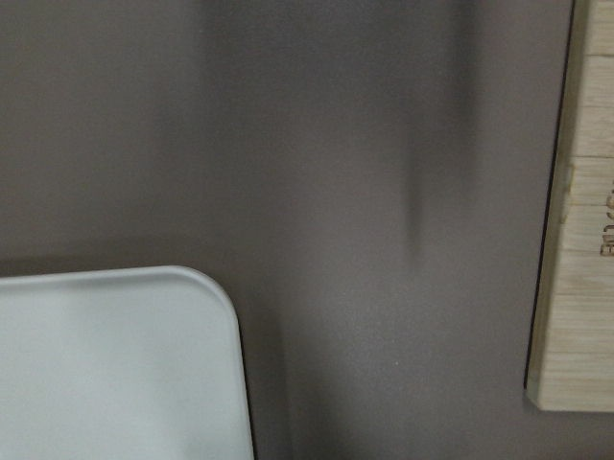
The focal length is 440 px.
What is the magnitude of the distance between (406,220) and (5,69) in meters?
0.219

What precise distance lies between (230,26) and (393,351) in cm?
18.9

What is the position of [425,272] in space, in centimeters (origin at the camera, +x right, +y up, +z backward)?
(6.2, -2.3, -23.5)

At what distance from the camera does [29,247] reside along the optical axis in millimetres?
241

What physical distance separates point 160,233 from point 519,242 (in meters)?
0.189

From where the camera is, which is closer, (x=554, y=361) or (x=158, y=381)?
(x=554, y=361)

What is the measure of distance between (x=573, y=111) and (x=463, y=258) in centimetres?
8.6

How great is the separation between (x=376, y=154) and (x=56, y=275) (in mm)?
182

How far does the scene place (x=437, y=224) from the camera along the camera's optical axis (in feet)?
0.756

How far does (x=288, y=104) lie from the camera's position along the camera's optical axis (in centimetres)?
22.2

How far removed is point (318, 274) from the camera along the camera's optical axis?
0.780 ft

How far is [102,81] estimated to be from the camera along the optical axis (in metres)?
0.224

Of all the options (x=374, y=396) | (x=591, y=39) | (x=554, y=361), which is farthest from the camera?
(x=374, y=396)

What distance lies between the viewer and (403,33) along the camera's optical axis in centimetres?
21.4

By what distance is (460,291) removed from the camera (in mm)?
236

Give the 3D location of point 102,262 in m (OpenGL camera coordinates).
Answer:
(-0.112, -0.018, -0.241)

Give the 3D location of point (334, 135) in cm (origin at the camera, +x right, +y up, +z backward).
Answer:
(1.3, 4.7, -22.4)

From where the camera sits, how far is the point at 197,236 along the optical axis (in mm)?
236

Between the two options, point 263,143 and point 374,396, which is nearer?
point 263,143

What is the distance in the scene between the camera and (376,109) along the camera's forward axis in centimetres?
22.1

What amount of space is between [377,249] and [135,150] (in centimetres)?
13.6

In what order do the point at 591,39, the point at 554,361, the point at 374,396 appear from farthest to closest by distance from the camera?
1. the point at 374,396
2. the point at 554,361
3. the point at 591,39
